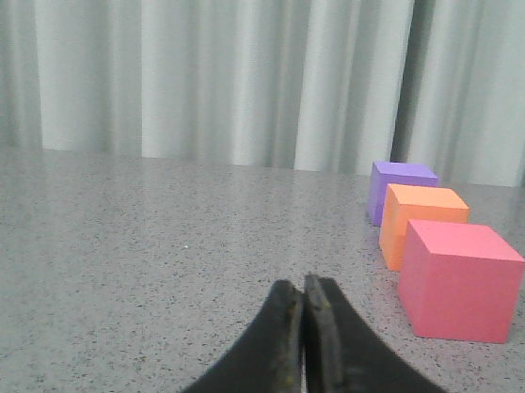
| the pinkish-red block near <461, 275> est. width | 8.2 centimetres |
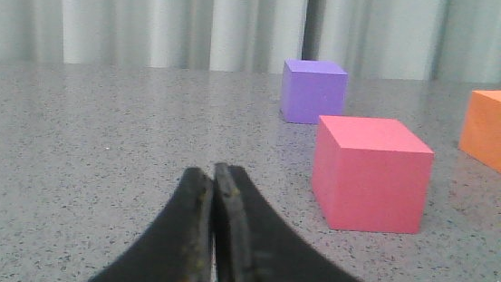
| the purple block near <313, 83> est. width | 6.8 centimetres |
